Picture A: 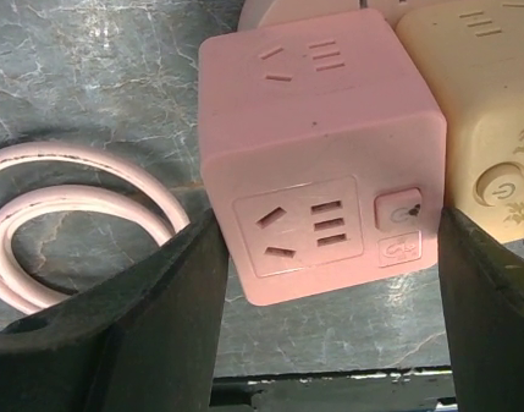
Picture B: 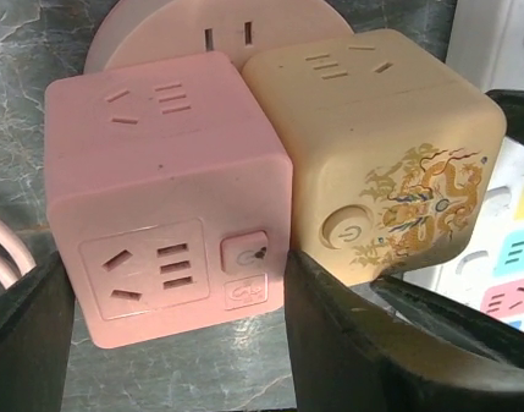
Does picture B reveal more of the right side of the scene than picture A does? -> yes
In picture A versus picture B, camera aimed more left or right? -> left
